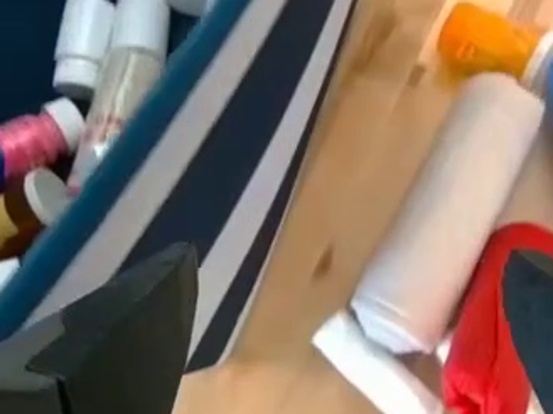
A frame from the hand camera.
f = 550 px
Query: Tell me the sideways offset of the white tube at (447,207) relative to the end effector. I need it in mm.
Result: Right: 71 millimetres
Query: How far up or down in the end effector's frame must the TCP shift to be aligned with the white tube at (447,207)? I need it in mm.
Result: Down: 67 millimetres
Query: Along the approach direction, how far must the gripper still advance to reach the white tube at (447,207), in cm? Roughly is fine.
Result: Roughly 18 centimetres
